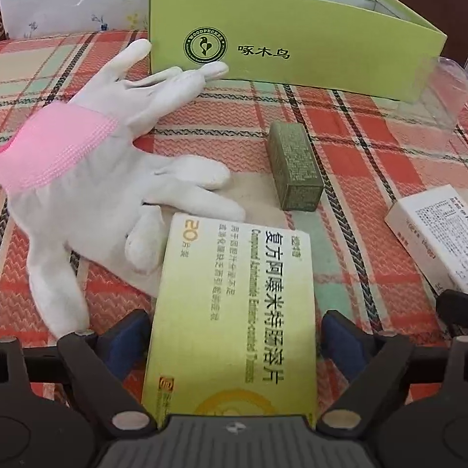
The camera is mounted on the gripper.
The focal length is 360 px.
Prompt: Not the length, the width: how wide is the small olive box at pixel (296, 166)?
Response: 0.030 meters

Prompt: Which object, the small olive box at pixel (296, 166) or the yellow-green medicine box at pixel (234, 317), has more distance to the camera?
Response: the small olive box

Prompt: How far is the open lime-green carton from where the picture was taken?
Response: 0.279 meters

